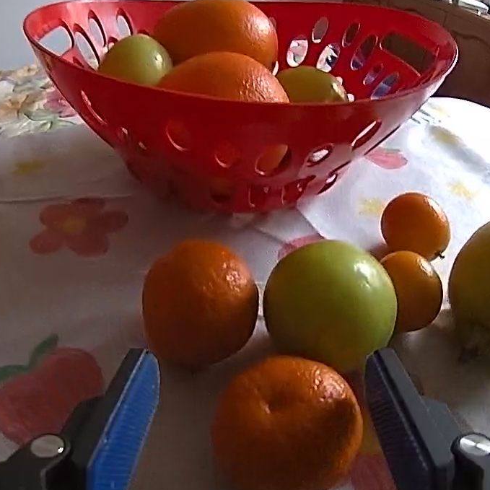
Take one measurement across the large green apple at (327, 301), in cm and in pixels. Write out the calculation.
True span ≈ 4.5 cm
Edge pixels: (268, 281), (393, 324)
Span in the image = √((393 − 268)² + (324 − 281)²) = 132 px
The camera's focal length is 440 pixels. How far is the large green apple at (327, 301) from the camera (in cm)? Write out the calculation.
Distance from the camera = focal length × true span / span in the image = 440 × 4.5 / 132 = 15.0 cm
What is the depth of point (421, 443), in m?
0.07
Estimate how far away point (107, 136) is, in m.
0.19
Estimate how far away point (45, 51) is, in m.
0.15
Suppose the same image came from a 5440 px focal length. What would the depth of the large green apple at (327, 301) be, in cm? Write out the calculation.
Distance from the camera = focal length × true span / span in the image = 5440 × 4.5 / 132 = 185.5 cm
